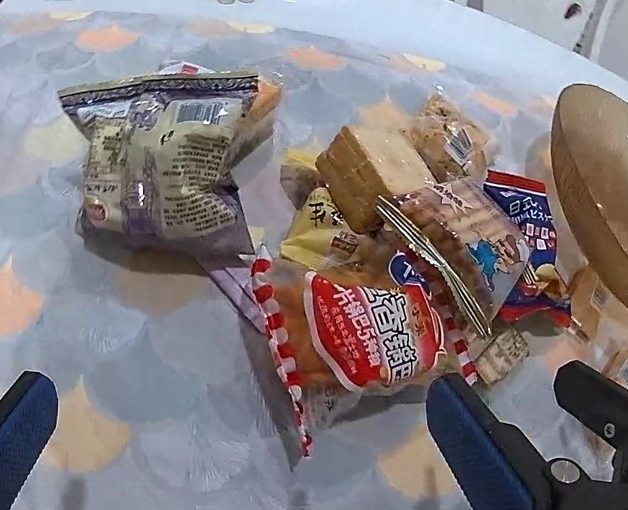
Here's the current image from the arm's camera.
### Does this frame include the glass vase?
No

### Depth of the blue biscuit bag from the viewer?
Looking through the camera, the blue biscuit bag is about 27 centimeters away.

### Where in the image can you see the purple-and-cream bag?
x=157, y=164

